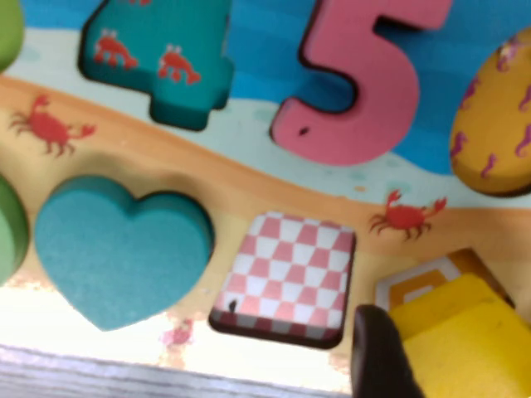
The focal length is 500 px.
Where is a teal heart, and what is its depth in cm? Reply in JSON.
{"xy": [117, 249], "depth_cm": 10.8}
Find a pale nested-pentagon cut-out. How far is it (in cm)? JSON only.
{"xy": [415, 286], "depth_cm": 12.3}
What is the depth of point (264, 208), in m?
0.115
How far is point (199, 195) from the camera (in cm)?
11.2
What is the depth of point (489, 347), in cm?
10.3
